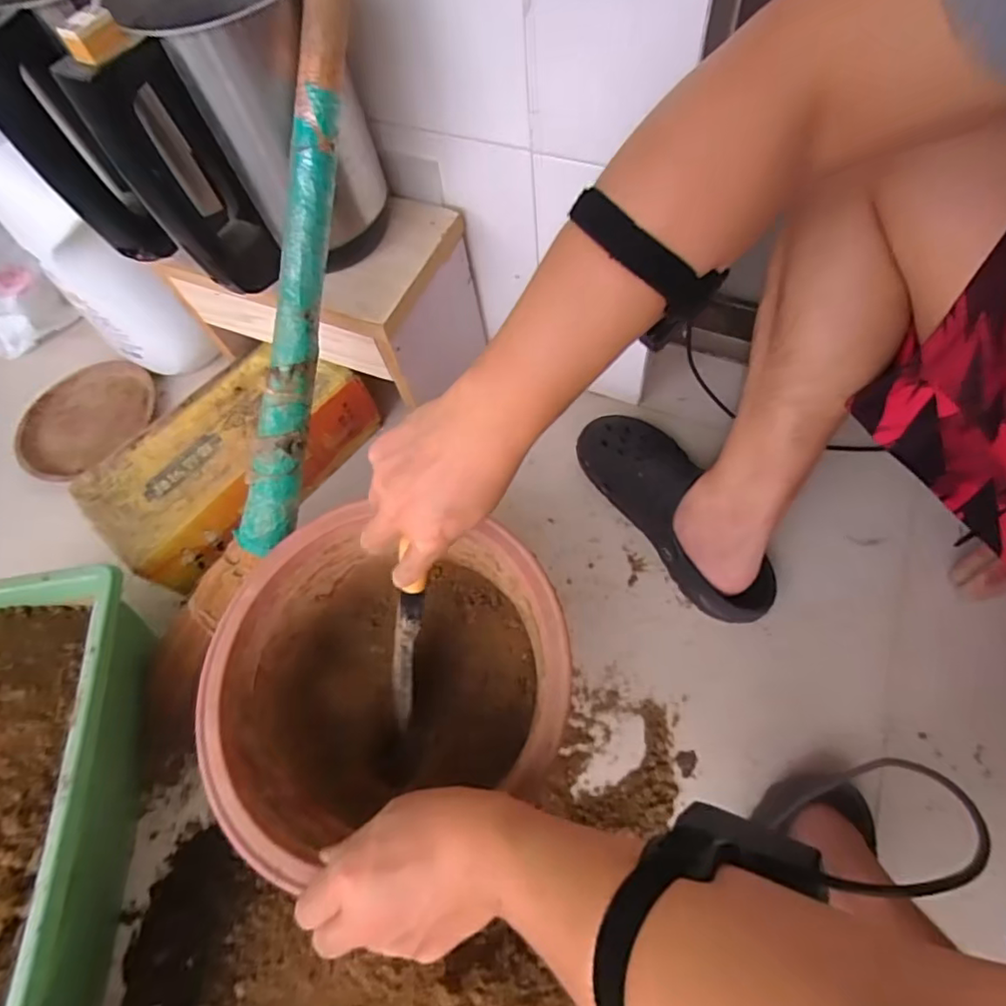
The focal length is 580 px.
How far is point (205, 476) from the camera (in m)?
0.637
